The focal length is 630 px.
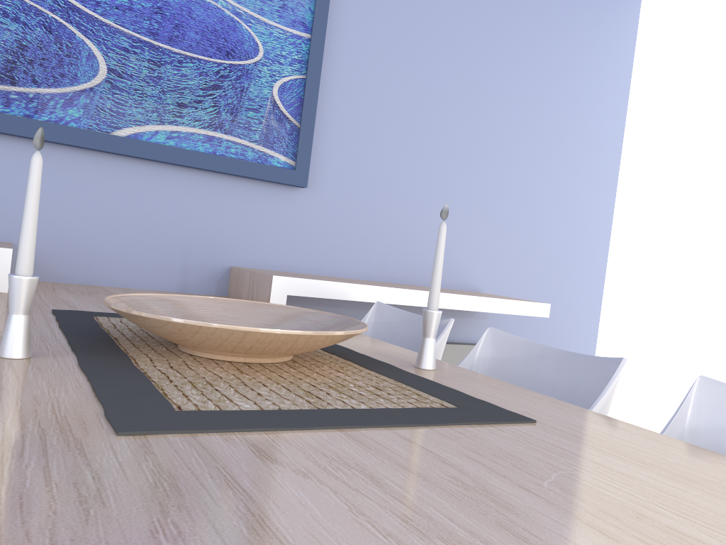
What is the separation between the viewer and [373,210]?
9.19 feet

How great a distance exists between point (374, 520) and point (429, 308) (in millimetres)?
823

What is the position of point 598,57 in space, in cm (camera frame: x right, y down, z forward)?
(128, -117, 341)

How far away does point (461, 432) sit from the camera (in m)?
0.83

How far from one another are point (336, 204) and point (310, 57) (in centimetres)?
61

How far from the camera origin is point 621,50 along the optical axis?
3499mm

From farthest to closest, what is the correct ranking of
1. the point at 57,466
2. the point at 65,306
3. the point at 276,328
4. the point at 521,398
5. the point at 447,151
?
the point at 447,151 > the point at 65,306 > the point at 276,328 > the point at 521,398 > the point at 57,466

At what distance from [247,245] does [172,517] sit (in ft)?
6.91

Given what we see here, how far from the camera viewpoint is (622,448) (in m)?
0.85

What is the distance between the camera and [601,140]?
348cm

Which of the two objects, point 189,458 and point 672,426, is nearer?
point 189,458

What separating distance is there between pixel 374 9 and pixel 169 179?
1.17m

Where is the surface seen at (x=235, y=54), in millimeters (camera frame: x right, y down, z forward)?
(-484, -825, 2379)

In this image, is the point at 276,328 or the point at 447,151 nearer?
the point at 276,328

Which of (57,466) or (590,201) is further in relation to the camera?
(590,201)

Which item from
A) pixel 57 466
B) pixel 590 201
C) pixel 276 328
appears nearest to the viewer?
pixel 57 466

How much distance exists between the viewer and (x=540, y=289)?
3339 millimetres

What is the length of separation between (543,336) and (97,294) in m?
2.29

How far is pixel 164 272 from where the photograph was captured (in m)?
2.38

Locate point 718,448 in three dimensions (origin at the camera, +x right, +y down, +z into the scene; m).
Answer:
(0.63, 0.31, 1.12)

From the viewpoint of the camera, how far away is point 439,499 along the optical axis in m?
0.58

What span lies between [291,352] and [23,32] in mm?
1636

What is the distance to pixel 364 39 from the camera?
272 centimetres
